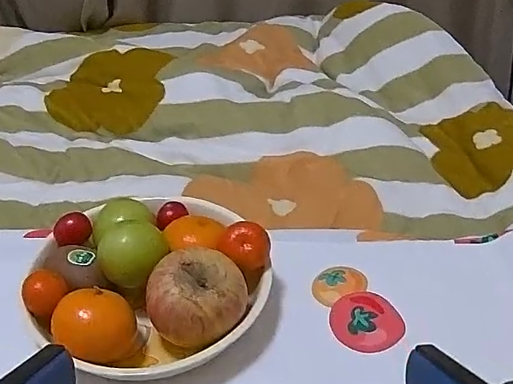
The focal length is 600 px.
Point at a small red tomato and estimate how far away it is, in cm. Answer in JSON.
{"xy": [242, 242], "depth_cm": 44.8}
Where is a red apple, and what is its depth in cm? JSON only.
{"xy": [197, 295], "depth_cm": 39.9}
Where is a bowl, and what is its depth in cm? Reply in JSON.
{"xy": [171, 364], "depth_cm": 38.9}
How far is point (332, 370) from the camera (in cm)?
42.0
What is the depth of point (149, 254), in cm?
43.8
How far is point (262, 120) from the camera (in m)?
0.984
